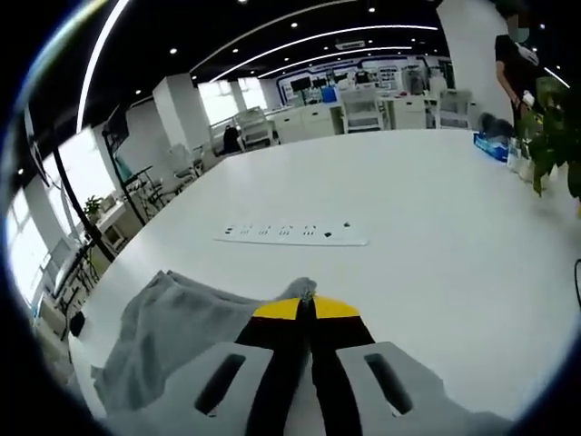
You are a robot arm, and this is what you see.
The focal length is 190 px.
is the table at pixel column 436, row 209 further away than 40 cm from cam
(Y/N) N
Guess how far point column 257, row 216 is from the lens. 38.1 cm
Quick one: depth of point column 170, row 222? 50.0 cm
Distance of the white power strip at pixel column 290, row 235 from the lens? 30.6 cm
